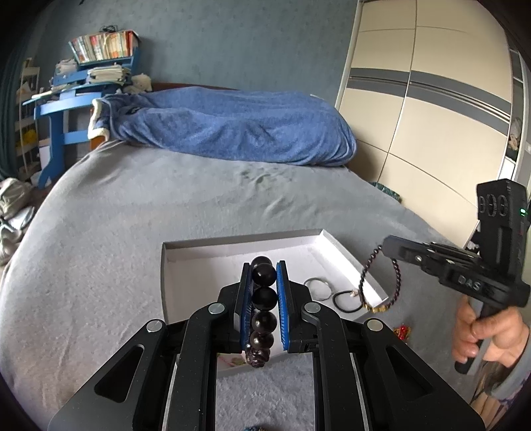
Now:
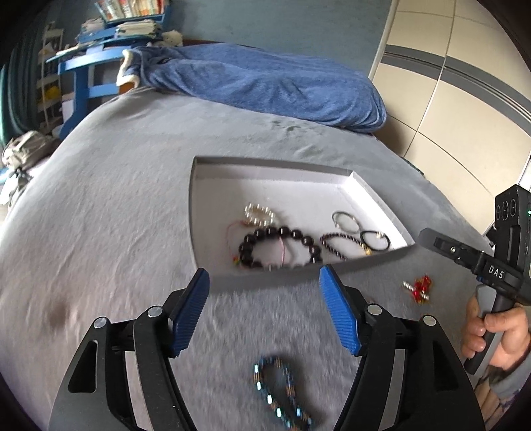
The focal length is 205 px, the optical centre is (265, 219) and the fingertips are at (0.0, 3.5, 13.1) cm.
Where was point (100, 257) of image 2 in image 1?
[94, 351]
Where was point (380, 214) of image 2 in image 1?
[353, 271]
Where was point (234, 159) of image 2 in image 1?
[202, 241]
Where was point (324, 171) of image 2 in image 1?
[292, 236]
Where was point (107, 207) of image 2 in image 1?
[90, 298]
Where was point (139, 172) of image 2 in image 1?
[113, 255]
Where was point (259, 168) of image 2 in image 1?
[227, 245]
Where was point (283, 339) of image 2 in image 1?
[263, 412]
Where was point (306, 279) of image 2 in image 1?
[279, 359]
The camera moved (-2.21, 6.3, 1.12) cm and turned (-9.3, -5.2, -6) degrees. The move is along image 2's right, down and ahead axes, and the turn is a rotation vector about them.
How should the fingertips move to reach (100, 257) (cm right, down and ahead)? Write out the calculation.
In image 1: (94, 351)
Lens distortion: too large to triangulate
Depth by eye ≈ 15.2 cm
Right of the camera ≈ -16.4 cm
Down from the camera ≈ 3.8 cm
From the fingertips = (right, down, depth) − fingertips = (-16.4, 3.8, 15.2) − (0.0, 3.5, 13.1) = (-16.4, 0.3, 2.1) cm
If I closed now, would that point be between the fingertips? no
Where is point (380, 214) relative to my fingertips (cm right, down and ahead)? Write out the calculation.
In image 1: (353, 271)
Lens distortion: too large to triangulate
Depth by eye ≈ 30.9 cm
Right of the camera ≈ 19.5 cm
Down from the camera ≈ -0.8 cm
From the fingertips = (right, down, depth) − fingertips = (19.5, -0.8, 30.9) − (0.0, 3.5, 13.1) = (19.5, -4.3, 17.8) cm
If I closed now, would that point be between the fingertips? no
